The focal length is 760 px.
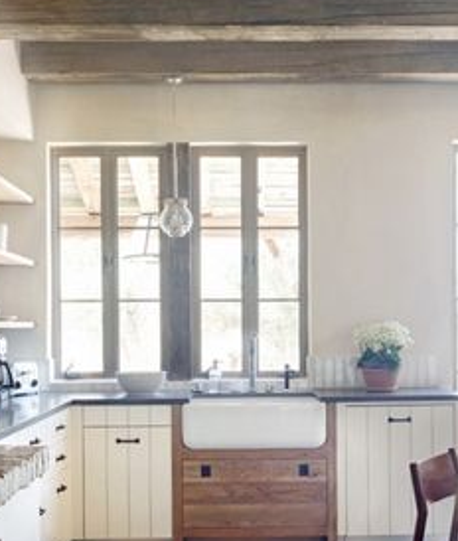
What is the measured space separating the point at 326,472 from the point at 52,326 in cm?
202

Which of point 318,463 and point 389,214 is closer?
point 318,463

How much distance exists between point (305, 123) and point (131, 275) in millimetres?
1475

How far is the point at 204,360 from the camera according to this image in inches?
193

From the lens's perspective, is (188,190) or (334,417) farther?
(188,190)

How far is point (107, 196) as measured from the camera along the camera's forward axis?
5020 millimetres

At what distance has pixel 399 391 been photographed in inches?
175

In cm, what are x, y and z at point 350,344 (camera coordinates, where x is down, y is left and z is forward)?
(48, -78, 478)

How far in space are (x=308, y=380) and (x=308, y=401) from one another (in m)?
0.55

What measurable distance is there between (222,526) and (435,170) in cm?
256

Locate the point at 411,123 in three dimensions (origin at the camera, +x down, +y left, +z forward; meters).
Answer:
(-0.92, -1.16, 4.87)

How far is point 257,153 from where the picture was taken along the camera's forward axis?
4.99 meters

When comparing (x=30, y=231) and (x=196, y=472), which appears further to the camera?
(x=30, y=231)

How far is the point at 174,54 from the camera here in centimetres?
448

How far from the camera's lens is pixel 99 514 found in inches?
163

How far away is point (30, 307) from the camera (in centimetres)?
483

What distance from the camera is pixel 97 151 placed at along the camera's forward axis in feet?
16.6

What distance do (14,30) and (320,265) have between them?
86.4 inches

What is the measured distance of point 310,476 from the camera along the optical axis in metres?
4.08

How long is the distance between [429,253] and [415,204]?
0.32 meters

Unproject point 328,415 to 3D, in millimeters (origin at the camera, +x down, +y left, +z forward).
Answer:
(814, -559, 4158)
